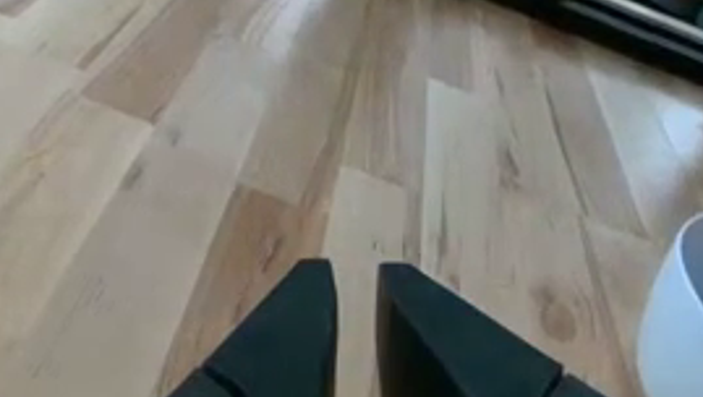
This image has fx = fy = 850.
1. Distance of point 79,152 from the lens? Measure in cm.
34.1 cm
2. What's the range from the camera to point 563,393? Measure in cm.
7.3 cm
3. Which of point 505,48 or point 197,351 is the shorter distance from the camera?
point 197,351
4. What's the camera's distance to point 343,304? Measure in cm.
33.7 cm
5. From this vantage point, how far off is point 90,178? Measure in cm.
33.1 cm
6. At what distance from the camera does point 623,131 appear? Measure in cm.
63.4 cm
